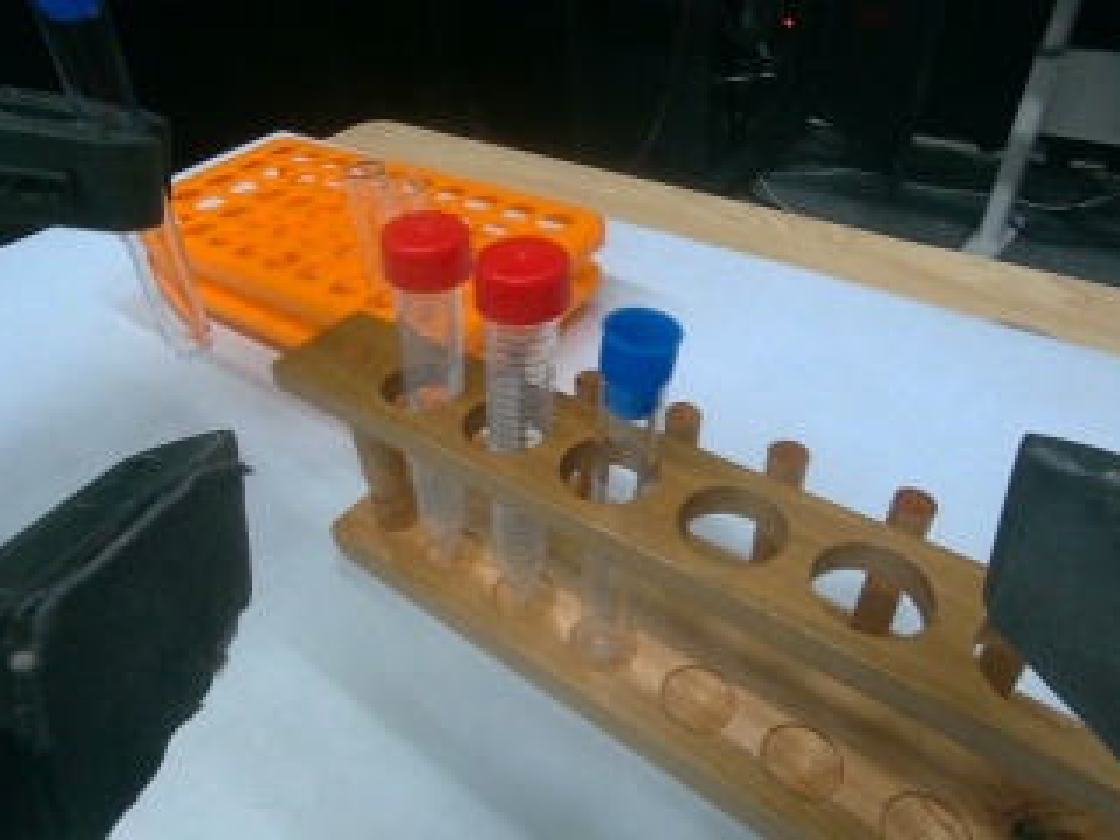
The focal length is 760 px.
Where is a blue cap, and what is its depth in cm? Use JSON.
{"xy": [638, 330], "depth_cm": 15.4}
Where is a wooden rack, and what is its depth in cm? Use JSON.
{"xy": [852, 726], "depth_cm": 19.6}
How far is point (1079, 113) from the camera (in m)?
1.372
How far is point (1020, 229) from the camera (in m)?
1.620
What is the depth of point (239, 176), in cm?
43.1
